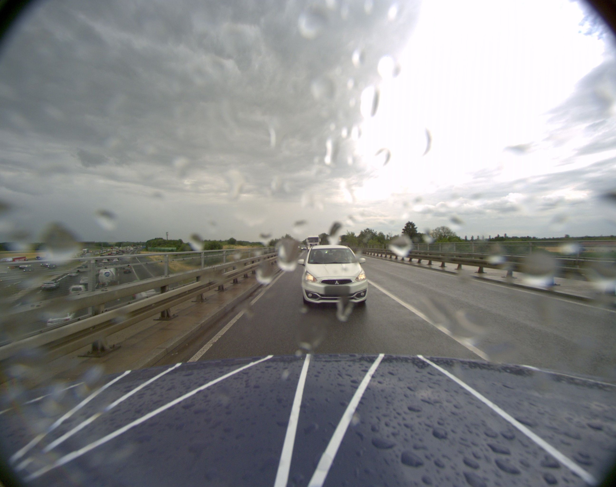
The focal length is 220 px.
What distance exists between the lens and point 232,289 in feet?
25.5

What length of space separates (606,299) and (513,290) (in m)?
1.72

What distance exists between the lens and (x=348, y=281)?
5.27 meters

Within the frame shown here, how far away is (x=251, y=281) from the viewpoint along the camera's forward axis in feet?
30.7

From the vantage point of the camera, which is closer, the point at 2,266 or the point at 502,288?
the point at 502,288

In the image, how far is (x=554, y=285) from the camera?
648 centimetres

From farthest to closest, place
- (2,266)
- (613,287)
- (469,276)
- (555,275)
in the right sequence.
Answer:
(2,266) → (469,276) → (555,275) → (613,287)

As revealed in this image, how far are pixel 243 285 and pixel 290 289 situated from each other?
1919 mm

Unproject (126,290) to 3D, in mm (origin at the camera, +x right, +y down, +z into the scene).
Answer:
(-3849, 940, 4545)

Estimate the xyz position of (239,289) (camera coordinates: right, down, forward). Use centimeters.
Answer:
(-252, 157, 784)

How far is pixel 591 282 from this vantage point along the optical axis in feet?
17.7

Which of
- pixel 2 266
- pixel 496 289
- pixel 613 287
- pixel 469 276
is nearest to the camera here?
pixel 613 287

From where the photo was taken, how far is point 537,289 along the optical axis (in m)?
6.54

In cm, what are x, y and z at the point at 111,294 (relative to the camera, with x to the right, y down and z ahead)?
(-387, 95, 424)

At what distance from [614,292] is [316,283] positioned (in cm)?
712

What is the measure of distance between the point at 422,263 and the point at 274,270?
10.4 metres

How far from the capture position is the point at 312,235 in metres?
47.3

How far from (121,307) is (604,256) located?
5276 centimetres

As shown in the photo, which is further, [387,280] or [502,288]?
[387,280]

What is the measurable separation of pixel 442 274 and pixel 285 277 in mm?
7607

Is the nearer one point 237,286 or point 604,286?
point 604,286

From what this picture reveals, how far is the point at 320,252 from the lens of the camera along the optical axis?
6876 mm

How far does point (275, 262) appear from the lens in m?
15.3
